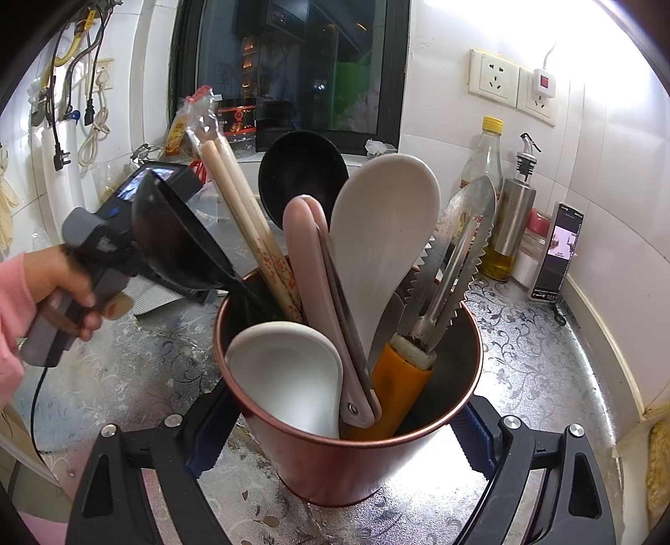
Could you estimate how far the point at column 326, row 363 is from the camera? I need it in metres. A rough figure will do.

0.08m, roughly.

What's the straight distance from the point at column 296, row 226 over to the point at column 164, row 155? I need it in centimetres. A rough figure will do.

Roughly 67cm in a straight line.

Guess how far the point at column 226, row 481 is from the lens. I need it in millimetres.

Somewhere near 140mm.

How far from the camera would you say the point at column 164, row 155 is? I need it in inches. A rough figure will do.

19in from the camera.

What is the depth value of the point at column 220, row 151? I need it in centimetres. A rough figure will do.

Close to 8cm.

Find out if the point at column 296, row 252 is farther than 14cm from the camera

No.

